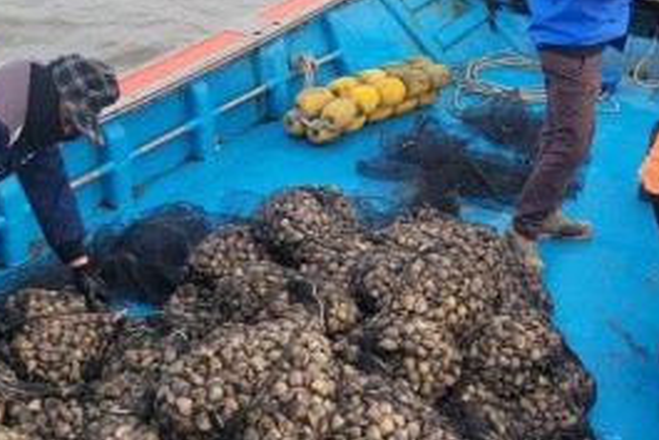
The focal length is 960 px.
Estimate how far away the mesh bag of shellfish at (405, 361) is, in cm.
299.4
